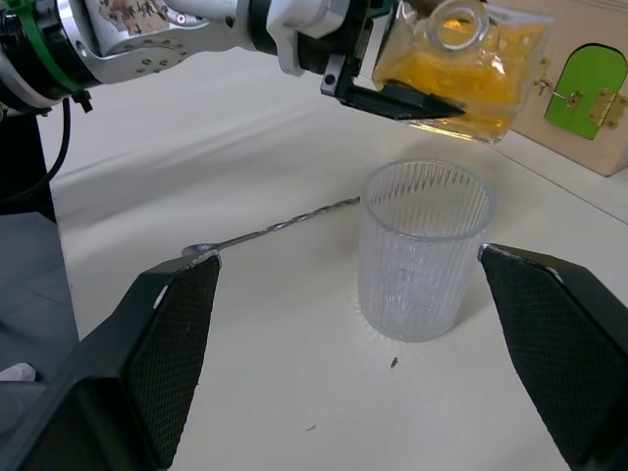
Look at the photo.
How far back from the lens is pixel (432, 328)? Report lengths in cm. 23.5
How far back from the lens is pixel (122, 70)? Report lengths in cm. 25.9
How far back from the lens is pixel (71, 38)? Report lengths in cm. 23.7
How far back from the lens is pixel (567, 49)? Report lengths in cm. 31.4
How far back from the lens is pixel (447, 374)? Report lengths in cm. 22.8
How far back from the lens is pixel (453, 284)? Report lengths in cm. 20.7
